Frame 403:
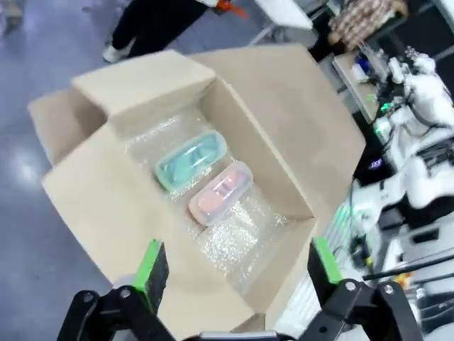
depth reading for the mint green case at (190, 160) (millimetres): 458
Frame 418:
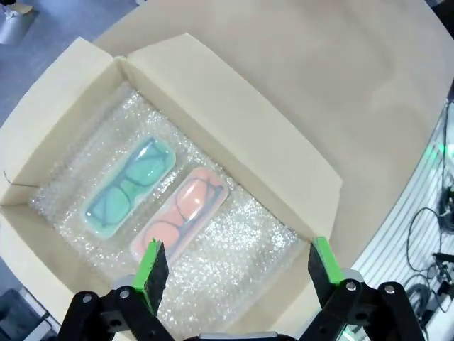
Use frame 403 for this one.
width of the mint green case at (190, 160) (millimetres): 64
